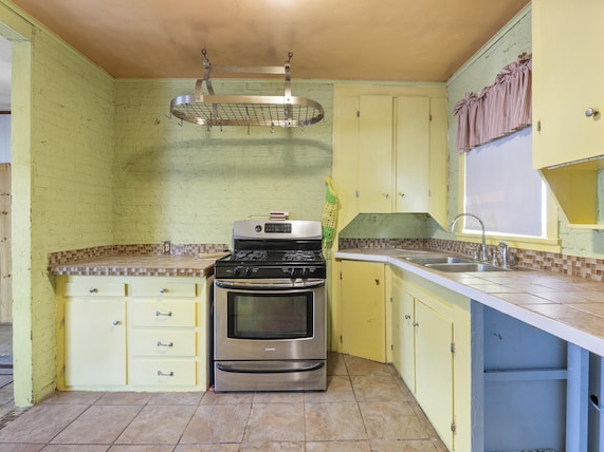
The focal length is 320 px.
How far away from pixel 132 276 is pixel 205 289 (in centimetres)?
51

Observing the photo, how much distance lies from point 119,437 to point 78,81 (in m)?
2.52

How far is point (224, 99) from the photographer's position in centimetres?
213

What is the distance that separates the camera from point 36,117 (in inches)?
84.1

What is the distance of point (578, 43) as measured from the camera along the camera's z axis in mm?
1197

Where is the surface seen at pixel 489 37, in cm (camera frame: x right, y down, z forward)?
(129, -130, 216)

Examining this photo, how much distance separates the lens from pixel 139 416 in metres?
1.97

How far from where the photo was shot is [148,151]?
2.95 metres

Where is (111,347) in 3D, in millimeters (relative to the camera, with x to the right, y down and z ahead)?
(-1315, 846, 2240)

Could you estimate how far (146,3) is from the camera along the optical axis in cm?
189

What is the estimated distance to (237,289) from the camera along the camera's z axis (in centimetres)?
221

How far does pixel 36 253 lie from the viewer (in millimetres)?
2127

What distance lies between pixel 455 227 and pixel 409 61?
1.41 meters

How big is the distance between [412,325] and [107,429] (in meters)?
1.93

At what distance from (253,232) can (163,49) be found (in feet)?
5.11

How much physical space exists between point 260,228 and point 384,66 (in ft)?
5.60

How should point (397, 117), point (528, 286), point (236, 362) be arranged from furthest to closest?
point (397, 117), point (236, 362), point (528, 286)

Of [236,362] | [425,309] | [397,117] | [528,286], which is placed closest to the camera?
[528,286]

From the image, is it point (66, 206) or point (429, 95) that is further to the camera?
point (429, 95)

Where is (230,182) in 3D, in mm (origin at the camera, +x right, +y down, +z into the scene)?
(-664, -406, 2968)

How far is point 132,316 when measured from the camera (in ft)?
7.33

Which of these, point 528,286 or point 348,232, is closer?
point 528,286

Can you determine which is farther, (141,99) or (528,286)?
(141,99)
